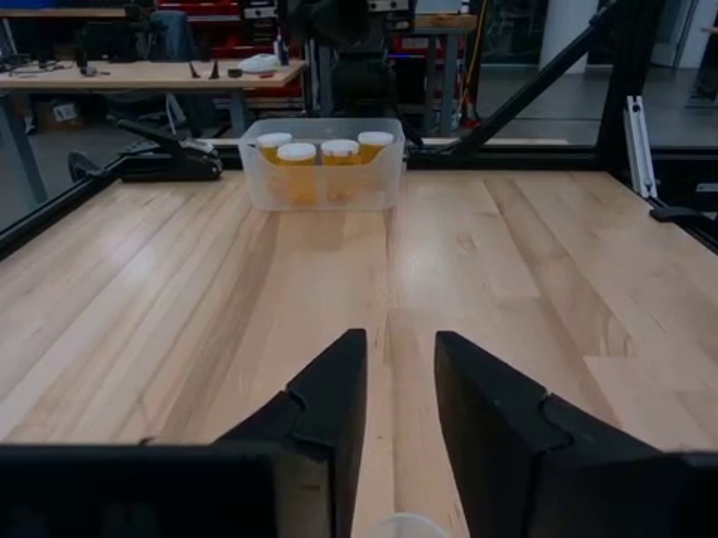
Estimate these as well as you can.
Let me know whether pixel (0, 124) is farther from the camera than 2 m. Yes.
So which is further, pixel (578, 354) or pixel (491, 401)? pixel (578, 354)
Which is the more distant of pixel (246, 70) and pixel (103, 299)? pixel (246, 70)
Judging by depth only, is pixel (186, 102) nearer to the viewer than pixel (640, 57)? No.
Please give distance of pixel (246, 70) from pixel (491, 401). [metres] 2.293
